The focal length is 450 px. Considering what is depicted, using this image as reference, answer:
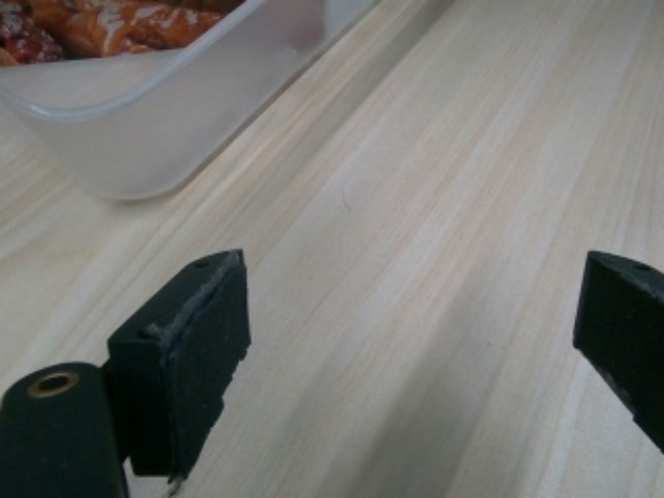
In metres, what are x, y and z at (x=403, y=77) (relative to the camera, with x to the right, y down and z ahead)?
(0.032, -0.076, 0.197)

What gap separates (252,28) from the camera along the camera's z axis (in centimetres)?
14.5

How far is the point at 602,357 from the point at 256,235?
0.115 m

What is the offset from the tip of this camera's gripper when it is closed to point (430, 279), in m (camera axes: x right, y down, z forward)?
(0.013, 0.003, 0.039)

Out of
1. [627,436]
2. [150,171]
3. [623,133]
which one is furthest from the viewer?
[623,133]

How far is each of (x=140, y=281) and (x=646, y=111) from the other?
0.709 feet

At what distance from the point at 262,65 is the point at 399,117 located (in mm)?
58

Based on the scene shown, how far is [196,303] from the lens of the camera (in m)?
0.077

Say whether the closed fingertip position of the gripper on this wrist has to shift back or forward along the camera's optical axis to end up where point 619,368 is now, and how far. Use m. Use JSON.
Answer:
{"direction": "back", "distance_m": 0.040}

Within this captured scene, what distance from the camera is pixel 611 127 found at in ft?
0.596

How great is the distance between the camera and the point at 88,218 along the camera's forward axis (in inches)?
6.48

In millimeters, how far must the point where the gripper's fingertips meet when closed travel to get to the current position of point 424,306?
37

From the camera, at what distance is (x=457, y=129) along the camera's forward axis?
0.182 metres

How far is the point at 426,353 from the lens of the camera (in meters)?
0.139

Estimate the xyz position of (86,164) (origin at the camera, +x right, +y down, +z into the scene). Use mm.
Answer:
(-71, -24, 138)

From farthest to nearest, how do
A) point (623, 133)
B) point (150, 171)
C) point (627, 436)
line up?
point (623, 133)
point (150, 171)
point (627, 436)

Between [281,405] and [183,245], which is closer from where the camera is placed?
[281,405]

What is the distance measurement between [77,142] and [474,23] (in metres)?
0.183

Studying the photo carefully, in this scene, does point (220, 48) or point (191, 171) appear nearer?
point (220, 48)

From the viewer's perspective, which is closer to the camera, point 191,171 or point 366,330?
point 366,330

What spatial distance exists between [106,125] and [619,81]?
208 mm

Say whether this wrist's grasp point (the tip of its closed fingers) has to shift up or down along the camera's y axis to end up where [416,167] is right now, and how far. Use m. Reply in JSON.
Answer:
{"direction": "up", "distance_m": 0.039}

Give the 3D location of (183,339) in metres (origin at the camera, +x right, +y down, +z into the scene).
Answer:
(-0.022, 0.014, 0.071)

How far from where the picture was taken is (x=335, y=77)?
19.7 cm

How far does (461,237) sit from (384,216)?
29mm

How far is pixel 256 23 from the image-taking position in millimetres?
146

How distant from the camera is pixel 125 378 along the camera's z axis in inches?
2.72
